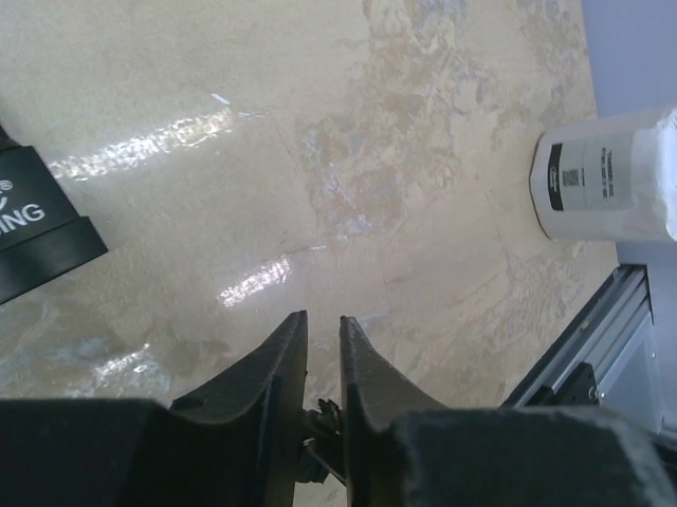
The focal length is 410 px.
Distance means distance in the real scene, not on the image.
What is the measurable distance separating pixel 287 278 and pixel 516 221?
0.795ft

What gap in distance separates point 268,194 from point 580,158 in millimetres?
274

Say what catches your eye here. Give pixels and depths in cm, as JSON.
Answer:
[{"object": "metal rail", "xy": [592, 337], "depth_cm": 48.9}]

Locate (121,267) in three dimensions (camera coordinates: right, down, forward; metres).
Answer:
(-0.104, 0.005, 0.190)

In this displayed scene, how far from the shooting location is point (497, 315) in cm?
37.4

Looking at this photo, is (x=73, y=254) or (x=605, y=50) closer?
(x=73, y=254)

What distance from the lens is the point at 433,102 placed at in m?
0.306

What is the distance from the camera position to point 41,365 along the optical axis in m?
0.175

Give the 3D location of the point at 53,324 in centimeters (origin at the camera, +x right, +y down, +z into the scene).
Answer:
(-12.6, 2.9, 17.6)

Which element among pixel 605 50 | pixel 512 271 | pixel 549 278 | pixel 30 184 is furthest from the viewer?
pixel 605 50

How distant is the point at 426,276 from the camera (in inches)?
12.37

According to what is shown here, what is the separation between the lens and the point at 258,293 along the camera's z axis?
23.3cm

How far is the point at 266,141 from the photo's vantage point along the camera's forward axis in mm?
230

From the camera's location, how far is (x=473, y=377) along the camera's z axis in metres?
0.358

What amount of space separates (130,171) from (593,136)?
35.0 cm

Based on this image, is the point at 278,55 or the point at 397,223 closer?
the point at 278,55

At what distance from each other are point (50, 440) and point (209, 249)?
0.626ft

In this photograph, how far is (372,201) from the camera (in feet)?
0.912
